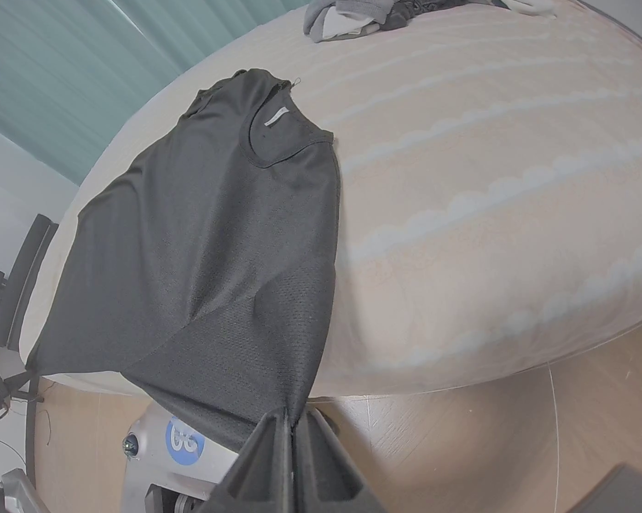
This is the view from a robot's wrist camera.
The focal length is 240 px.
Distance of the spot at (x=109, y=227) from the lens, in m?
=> Somewhere near 0.302 metres.
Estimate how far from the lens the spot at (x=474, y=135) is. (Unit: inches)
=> Roughly 6.2 inches from the viewpoint.
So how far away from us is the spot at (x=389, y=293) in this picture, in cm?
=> Its depth is about 13.2 centimetres.
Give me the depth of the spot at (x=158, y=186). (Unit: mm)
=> Close to 281 millimetres.
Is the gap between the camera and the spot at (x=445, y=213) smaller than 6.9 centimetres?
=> no
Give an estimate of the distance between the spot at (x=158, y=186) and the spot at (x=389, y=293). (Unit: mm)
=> ~325 millimetres
